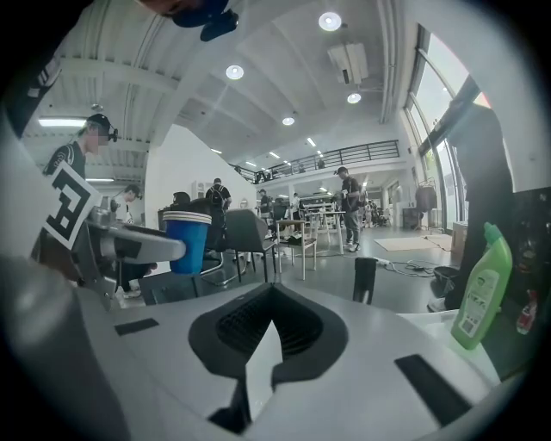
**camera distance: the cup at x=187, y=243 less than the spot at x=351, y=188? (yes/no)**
Yes.

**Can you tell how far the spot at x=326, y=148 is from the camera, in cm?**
556.6 centimetres.

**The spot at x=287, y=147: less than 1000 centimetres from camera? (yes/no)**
Yes.

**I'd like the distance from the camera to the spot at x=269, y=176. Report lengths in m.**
7.341 metres.

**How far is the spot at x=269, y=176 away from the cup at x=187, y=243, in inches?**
299.9 inches.

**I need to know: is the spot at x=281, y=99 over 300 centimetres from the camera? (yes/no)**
Yes.

